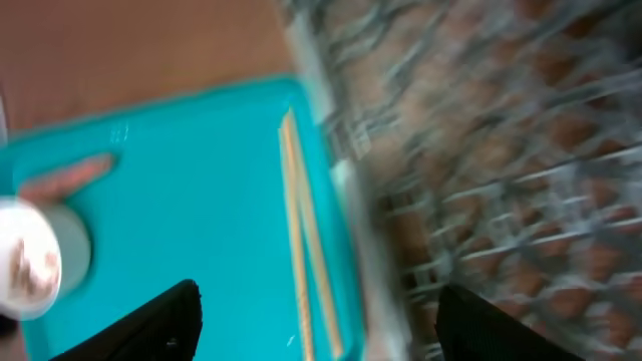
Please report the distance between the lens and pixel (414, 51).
274 millimeters
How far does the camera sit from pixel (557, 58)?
249 millimeters
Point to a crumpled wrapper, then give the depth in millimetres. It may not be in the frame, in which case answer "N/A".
N/A
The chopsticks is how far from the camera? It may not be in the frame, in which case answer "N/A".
314 millimeters
